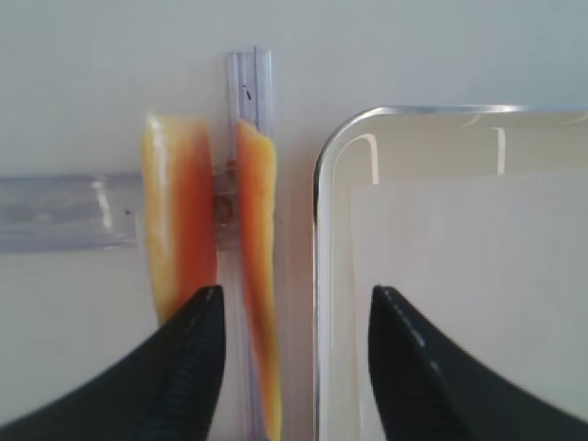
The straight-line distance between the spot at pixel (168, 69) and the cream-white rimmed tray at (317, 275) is 0.115m.
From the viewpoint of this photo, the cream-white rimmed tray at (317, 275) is 0.216m away.
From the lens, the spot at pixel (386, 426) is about 0.104m away.
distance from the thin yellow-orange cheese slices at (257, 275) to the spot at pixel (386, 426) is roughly 0.047m
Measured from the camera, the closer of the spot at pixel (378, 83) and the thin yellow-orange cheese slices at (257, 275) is the thin yellow-orange cheese slices at (257, 275).
